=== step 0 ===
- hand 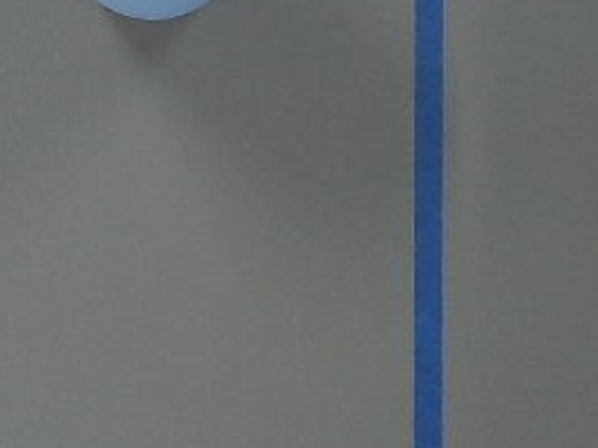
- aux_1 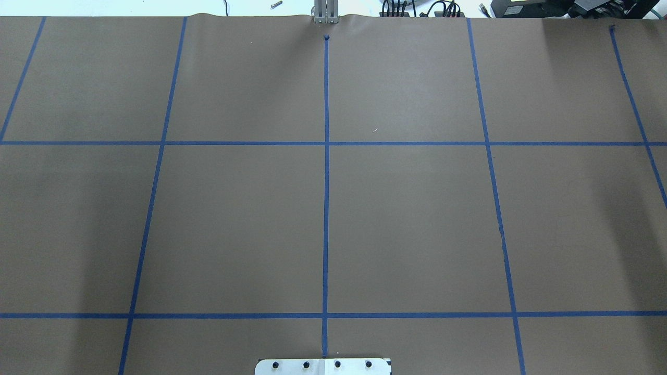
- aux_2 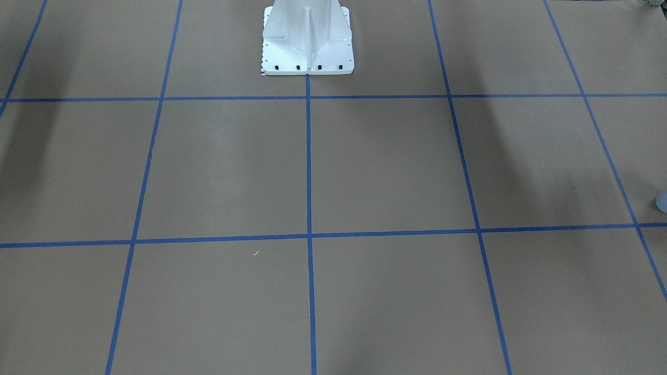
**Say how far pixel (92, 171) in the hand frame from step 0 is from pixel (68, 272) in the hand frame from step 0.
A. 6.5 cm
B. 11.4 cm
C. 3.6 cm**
C. 3.6 cm

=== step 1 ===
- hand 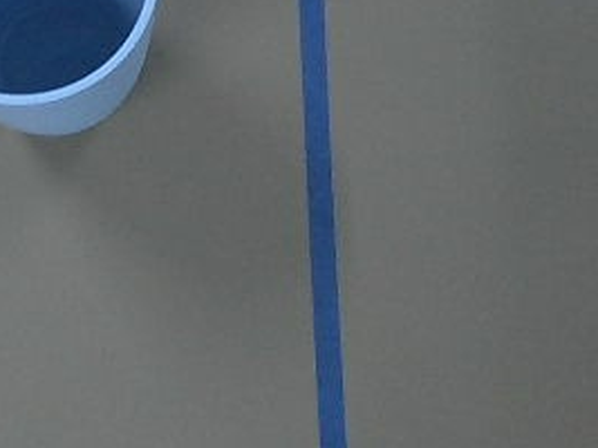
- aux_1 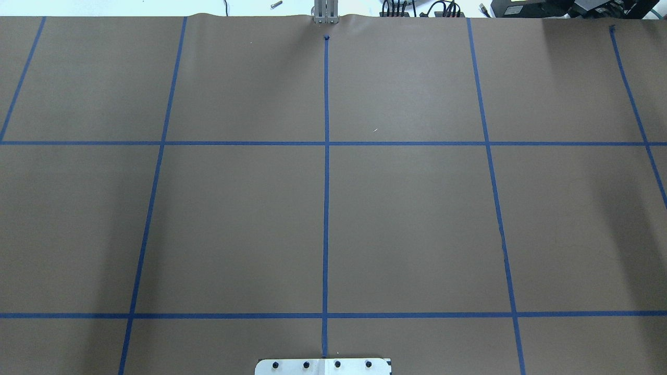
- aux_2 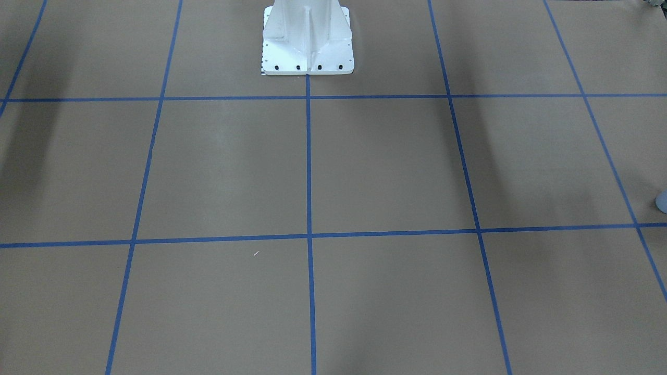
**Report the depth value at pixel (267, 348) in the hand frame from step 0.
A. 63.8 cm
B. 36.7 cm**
B. 36.7 cm

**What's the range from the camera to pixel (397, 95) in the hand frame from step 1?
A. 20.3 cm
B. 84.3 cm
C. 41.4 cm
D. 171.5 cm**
C. 41.4 cm

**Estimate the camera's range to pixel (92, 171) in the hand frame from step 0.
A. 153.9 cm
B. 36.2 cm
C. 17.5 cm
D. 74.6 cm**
B. 36.2 cm

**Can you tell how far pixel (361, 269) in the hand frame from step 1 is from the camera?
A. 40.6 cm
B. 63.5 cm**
A. 40.6 cm

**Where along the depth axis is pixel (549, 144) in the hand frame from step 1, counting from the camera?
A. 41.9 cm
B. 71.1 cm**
A. 41.9 cm

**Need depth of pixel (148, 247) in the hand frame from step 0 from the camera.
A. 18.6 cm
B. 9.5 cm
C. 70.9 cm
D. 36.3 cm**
D. 36.3 cm

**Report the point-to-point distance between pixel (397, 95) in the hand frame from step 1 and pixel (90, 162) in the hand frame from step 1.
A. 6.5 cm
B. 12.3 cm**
B. 12.3 cm

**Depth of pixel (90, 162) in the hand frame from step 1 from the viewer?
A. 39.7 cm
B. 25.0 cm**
A. 39.7 cm

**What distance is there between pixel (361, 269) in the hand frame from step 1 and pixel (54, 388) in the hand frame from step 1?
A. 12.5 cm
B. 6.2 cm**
A. 12.5 cm

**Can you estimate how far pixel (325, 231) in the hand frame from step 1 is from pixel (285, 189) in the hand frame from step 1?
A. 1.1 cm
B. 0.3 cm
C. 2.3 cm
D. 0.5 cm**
C. 2.3 cm

